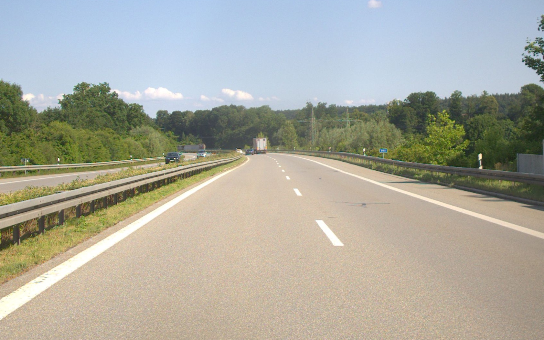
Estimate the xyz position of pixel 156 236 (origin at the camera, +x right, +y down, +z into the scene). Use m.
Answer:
(-1.96, 1.11, 18.76)

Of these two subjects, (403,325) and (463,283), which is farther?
(463,283)

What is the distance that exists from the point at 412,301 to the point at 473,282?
181cm

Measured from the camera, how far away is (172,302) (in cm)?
1089

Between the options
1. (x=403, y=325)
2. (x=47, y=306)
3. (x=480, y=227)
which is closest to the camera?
(x=403, y=325)

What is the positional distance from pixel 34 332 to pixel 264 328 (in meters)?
1.91

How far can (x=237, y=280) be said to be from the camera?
41.6ft

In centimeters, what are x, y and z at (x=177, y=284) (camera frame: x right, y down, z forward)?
(-105, 126, 1230)

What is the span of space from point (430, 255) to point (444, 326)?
6.31m

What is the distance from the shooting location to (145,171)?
31765 mm

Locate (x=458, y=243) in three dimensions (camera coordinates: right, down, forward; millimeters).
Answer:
(2976, 1163, 17747)

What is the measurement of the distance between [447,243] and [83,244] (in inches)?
228

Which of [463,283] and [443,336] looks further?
[463,283]

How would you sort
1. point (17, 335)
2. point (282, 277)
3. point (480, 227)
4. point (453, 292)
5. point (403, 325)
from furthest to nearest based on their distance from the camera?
point (480, 227) → point (282, 277) → point (453, 292) → point (403, 325) → point (17, 335)

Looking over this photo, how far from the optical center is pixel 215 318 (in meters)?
9.81

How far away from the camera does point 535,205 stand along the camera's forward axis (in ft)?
95.0

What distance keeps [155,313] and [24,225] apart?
657 centimetres

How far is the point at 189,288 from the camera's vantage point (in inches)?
471

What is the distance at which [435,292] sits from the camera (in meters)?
11.8

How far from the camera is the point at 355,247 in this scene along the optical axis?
1702 cm

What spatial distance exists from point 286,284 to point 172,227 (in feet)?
28.5

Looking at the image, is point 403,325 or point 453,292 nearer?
point 403,325

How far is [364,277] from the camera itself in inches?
515
